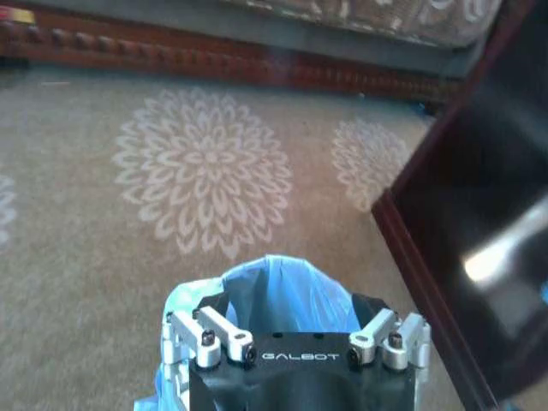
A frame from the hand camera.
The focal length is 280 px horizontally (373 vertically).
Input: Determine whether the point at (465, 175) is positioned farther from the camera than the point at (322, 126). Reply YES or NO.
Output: NO
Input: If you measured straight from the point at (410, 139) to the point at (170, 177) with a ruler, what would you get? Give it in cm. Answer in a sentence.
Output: They're about 94 cm apart.
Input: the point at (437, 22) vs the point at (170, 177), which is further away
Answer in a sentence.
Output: The point at (437, 22) is more distant.
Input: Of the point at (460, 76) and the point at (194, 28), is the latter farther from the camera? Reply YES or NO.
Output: NO
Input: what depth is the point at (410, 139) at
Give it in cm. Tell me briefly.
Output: Roughly 114 cm.
